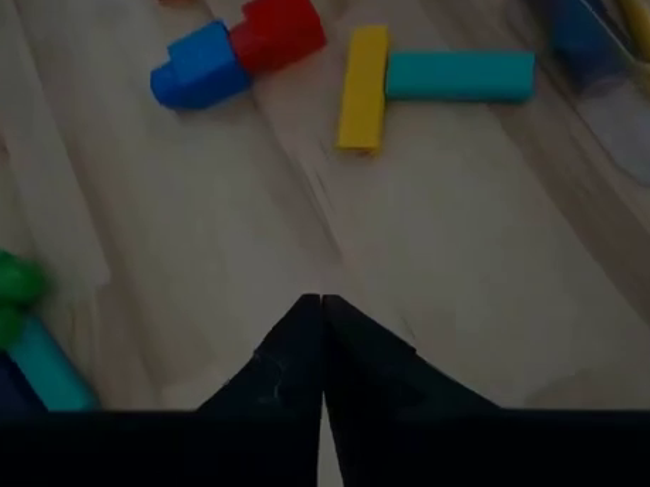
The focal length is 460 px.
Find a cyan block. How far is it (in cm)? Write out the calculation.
Pixel: (431, 75)
Edges: (387, 74), (533, 76)
Span in pixels = √((533 - 387)² + (76 - 74)²) = 146 px
Actual span ≈ 7.5 cm
Depth = focal length × actual span / span in pixels = 460 × 7.5 / 146 = 23.6 cm
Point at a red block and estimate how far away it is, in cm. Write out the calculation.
Pixel: (279, 34)
Edges: (233, 49), (315, 8)
Span in pixels = √((315 - 233)² + (49 - 8)²) = 92 px
Actual span ≈ 5.2 cm
Depth = focal length × actual span / span in pixels = 460 × 5.2 / 92 = 26.0 cm
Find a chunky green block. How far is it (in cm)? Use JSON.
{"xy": [2, 283], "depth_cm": 28.5}
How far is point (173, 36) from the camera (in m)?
0.323
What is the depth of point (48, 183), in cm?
32.9
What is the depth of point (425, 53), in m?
0.257
